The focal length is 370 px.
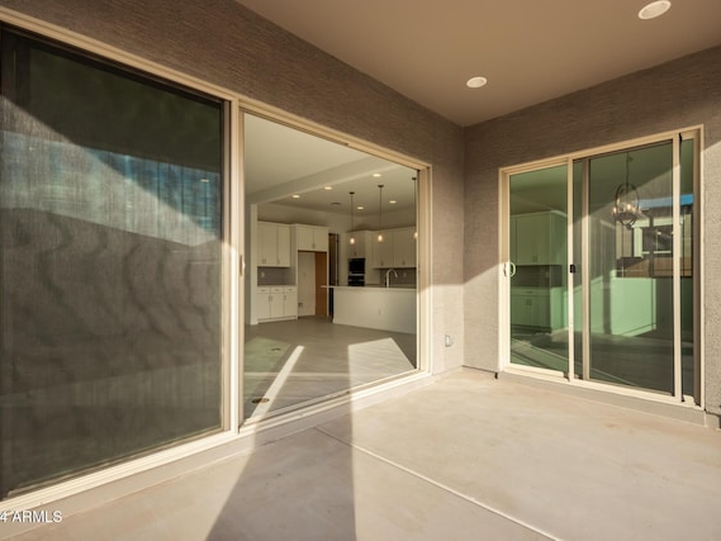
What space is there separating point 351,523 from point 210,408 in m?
1.09

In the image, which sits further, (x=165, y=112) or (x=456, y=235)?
(x=456, y=235)

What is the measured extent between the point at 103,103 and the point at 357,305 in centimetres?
650

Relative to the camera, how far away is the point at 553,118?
346cm

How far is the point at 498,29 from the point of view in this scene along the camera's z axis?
8.22 ft

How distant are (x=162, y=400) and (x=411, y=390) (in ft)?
7.15

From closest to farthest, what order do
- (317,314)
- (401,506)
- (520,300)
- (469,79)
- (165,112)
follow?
(401,506) → (165,112) → (469,79) → (520,300) → (317,314)

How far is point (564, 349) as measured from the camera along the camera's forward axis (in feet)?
13.9

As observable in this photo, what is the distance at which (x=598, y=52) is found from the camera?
2.71 m

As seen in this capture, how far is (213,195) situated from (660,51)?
3.39m

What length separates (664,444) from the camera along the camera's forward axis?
2.31 metres

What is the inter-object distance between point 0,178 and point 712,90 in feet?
14.2

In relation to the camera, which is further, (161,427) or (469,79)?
(469,79)

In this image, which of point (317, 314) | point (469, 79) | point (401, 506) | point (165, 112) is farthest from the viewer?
point (317, 314)

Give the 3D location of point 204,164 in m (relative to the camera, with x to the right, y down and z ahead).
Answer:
(-0.92, -0.63, 2.25)

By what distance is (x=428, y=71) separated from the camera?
10.0 ft

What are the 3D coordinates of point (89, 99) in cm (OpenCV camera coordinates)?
(-131, -83, 185)

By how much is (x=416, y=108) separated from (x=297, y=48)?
55.7 inches

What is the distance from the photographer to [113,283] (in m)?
1.91

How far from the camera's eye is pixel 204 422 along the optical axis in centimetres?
222

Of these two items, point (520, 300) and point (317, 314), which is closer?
point (520, 300)

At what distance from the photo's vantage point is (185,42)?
2.12 metres

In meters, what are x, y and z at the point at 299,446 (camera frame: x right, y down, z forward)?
(-0.39, 1.14, 2.40)
